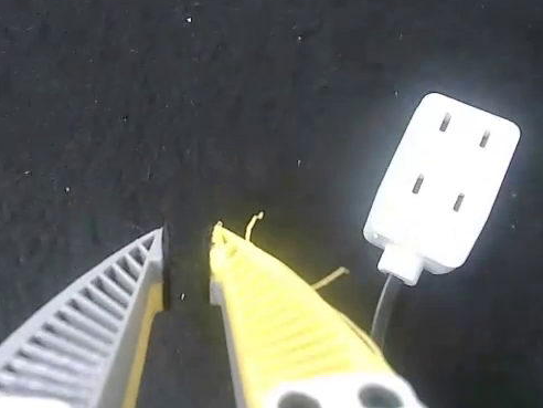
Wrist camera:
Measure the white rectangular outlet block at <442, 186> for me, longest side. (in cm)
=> 5.7 centimeters
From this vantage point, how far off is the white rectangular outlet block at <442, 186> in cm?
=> 14.9 centimeters
